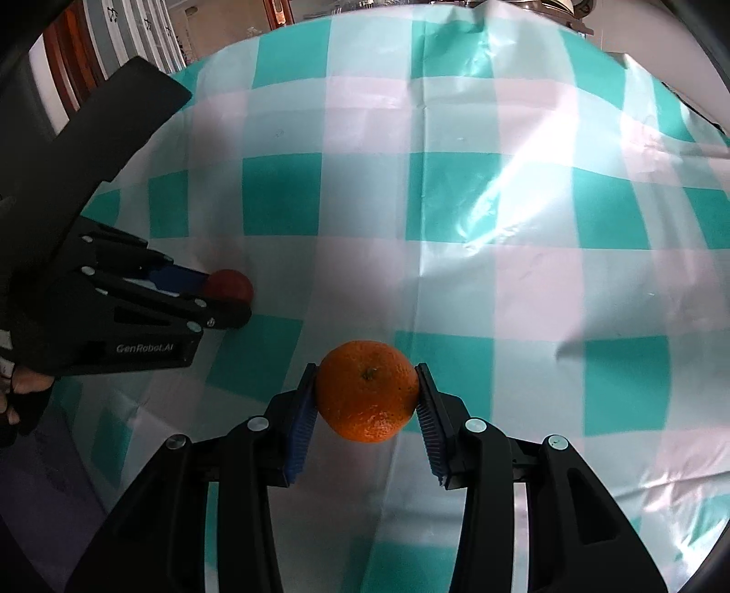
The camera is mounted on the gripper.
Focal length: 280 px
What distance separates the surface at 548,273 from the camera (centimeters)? roughly 14.0 cm
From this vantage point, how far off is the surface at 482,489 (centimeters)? roughly 5.1 cm
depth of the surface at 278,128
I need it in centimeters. roughly 14.6 cm
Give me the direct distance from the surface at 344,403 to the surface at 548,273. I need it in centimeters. roughly 13.3 cm
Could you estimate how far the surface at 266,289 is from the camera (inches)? roughly 6.6 in
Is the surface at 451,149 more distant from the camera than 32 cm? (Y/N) N
